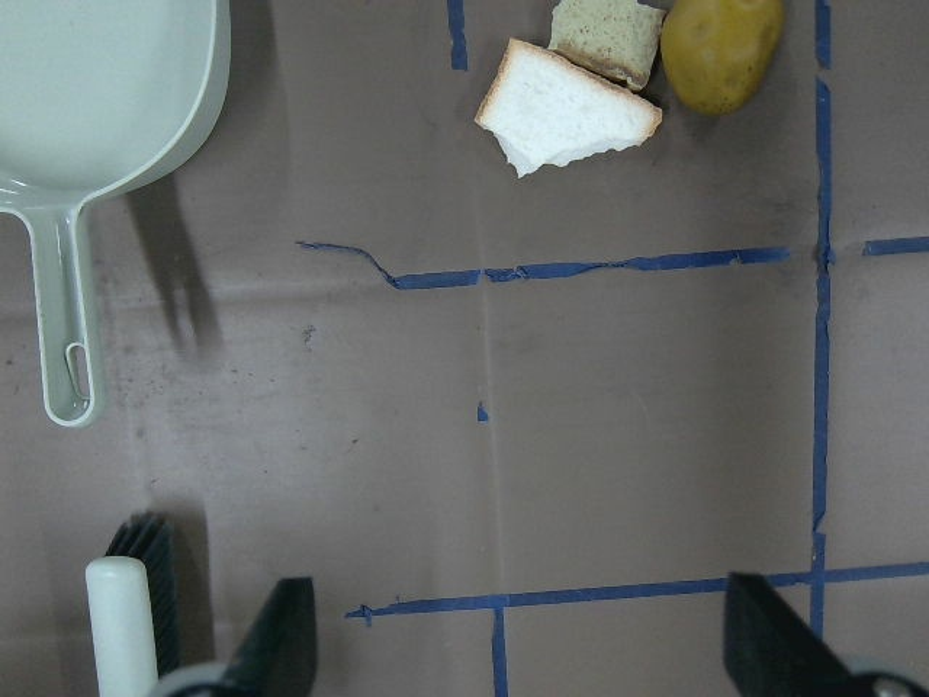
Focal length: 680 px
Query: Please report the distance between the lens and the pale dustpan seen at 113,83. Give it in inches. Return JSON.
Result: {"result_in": 17.3}
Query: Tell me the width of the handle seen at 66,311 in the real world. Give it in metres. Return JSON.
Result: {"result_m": 0.032}
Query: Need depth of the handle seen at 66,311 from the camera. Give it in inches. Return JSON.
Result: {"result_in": 15.3}
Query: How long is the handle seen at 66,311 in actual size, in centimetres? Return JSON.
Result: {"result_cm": 13.0}
